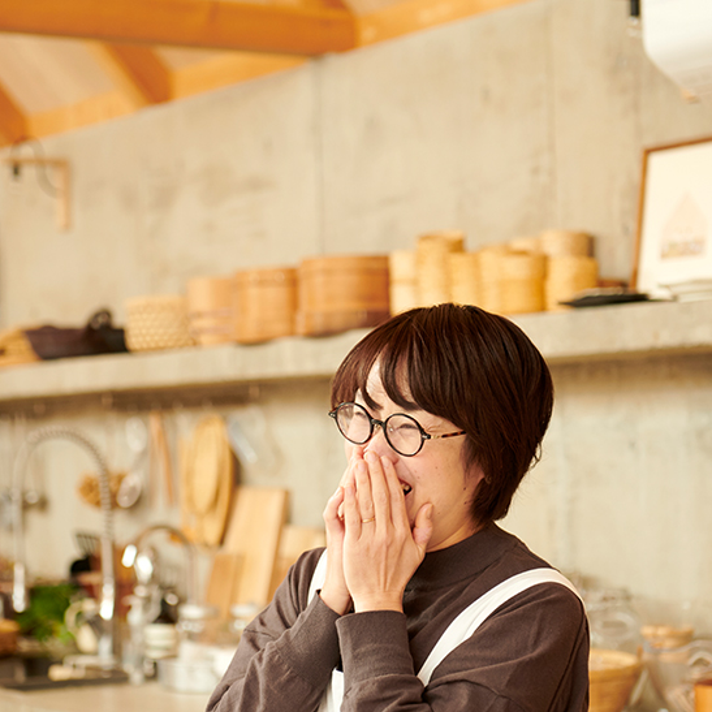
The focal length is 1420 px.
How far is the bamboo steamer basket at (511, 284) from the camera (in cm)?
326.6
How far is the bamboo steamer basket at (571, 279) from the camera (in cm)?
323.8
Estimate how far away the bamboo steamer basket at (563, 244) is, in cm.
340.2
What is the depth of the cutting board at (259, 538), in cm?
447.1
